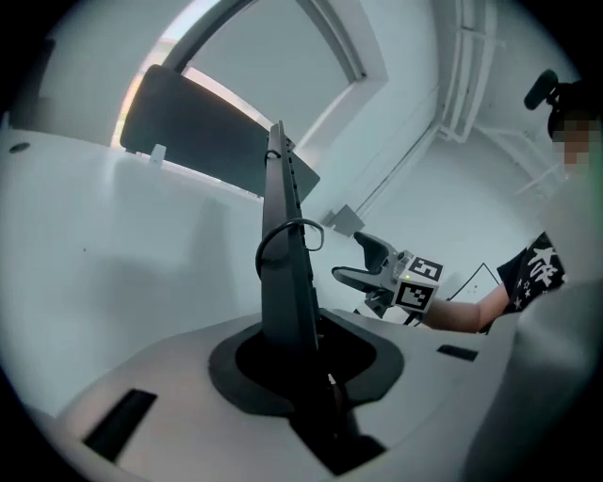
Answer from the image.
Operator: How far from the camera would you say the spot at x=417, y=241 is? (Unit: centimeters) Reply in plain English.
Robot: The camera is 150 cm from the spot at x=417, y=241.
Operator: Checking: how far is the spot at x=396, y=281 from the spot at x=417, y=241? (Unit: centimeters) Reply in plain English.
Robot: ~183 cm
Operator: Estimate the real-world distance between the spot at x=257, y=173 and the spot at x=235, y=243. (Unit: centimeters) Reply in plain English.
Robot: I'd say 34 cm.
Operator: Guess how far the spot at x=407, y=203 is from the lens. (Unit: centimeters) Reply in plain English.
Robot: About 156 cm.
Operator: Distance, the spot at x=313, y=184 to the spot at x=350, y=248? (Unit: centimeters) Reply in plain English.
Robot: It's about 71 cm.
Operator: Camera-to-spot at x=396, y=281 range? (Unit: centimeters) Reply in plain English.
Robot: About 21 cm from the camera.
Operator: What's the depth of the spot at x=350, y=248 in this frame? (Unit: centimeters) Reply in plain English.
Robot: The depth is 122 cm.
